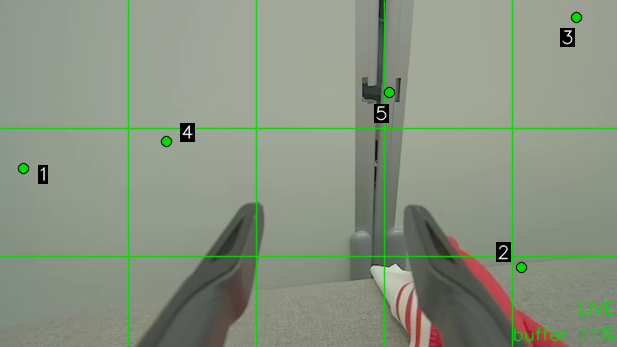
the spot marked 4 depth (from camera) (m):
0.55
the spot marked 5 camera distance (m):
0.54
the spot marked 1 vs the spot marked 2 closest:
spot marked 2
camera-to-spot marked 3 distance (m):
0.51
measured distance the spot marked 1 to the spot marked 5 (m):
0.58
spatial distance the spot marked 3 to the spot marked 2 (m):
0.40
